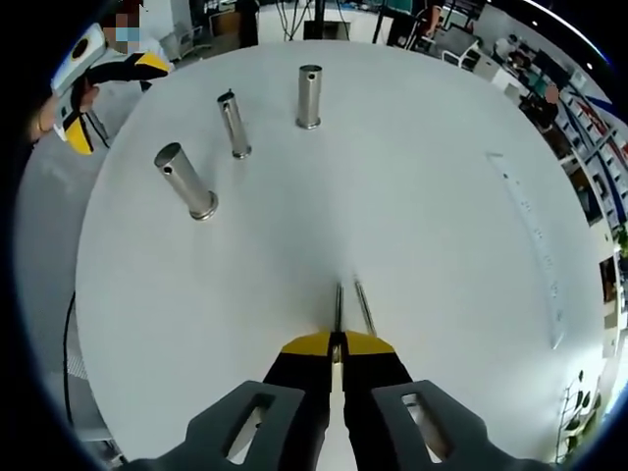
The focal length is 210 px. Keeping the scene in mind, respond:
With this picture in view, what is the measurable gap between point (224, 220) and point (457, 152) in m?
0.261

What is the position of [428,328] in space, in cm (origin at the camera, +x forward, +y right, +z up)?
(12.8, 7.3, -6.4)

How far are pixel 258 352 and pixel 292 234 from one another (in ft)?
0.278

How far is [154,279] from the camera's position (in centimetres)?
12.1

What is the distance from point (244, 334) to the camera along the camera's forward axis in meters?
0.117

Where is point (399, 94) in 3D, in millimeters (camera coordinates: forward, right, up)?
(239, 107, 213)

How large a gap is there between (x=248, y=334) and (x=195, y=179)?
108 millimetres

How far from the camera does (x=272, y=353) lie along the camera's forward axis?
11.5 centimetres

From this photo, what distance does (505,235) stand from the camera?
0.166 m

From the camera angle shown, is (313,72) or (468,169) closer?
(313,72)

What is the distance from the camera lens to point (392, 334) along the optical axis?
0.411ft

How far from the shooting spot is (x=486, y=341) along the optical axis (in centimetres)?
12.4

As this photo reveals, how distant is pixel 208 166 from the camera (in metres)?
0.162

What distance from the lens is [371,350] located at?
0.081 meters

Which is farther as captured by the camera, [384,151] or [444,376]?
[384,151]

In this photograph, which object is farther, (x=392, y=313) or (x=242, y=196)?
(x=242, y=196)

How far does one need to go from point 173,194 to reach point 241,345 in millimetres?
143
